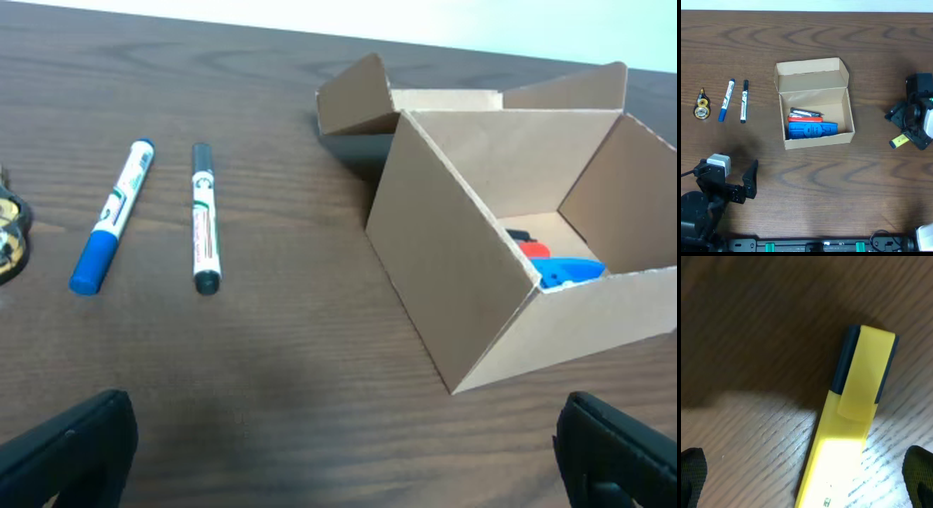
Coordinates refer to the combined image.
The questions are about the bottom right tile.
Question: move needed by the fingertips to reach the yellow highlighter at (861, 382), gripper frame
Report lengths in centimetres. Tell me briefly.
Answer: Shift 2.7 centimeters right, 2.8 centimeters up and 2.1 centimeters forward.

